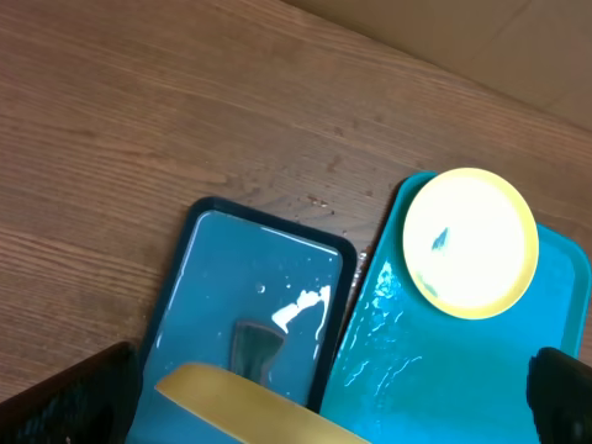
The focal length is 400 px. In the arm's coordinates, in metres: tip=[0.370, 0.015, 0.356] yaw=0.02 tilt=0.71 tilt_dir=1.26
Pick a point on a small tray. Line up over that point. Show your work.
Small tray: pixel (249, 296)
Spot straight below the gripper: (243, 320)
Offset right in the picture: about 0.005 m
Offset up in the picture: about 0.025 m
Picture right, in the arm's axes = (cos(yaw), sin(yaw)) = (cos(0.02), sin(0.02)) = (1.000, 0.020)
Picture up, in the arm's axes = (-sin(yaw), cos(yaw)) = (-0.020, 1.000)
Move = offset right * picture right + offset up * picture up = 0.005 * (1.000, 0.020) + 0.025 * (-0.020, 1.000) = (0.005, 0.025) m
Target = tip + move = (0.370, 0.015) + (0.005, 0.025) = (0.375, 0.040) m
Distance to move = sqrt(0.005^2 + 0.025^2) = 0.025 m
Lined up to begin with (within 0.02 m)? 0.025 >= 0.02, so no
